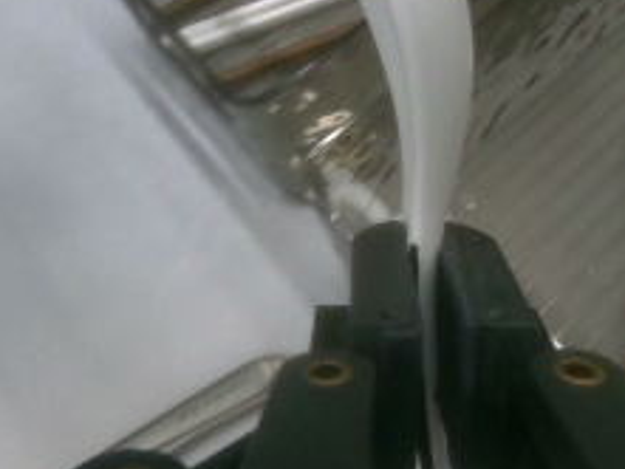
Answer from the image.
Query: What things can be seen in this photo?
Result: A dark two-fingered gripper, a long white plastic-looking object, a shiny metal rack or basket with slots, and a pale surface.
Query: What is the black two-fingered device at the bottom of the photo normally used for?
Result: Gripping and picking things up
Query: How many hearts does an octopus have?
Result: An octopus has three hearts.
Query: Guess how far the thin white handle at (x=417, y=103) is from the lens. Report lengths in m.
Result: Roughly 0.083 m
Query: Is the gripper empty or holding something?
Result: Holding something
